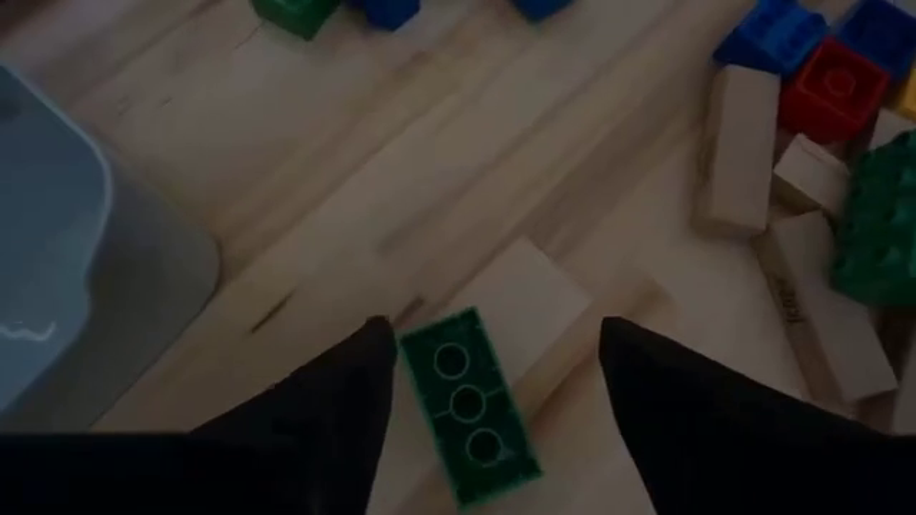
Which side of the image is free of the pale plastic bin at (109,263), left or right?
right
Taking min over x of the image's centre point and the tan wooden block at (739,140), which would be picked, the object or the centre?
the centre
